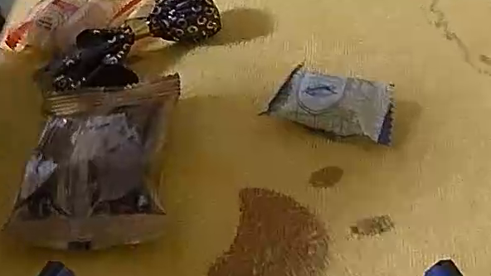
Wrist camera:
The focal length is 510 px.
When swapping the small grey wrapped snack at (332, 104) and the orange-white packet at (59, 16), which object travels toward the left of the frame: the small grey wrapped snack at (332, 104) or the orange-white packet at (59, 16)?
The small grey wrapped snack.

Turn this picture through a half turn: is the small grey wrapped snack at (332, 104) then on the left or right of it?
Left.

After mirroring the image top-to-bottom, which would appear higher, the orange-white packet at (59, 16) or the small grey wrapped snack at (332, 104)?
The small grey wrapped snack.

